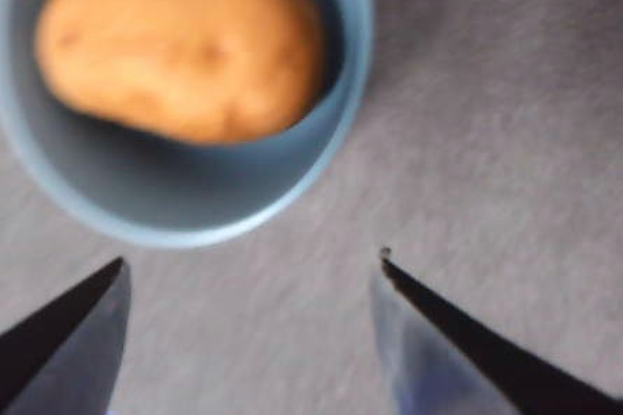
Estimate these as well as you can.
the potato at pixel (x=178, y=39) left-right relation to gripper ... left
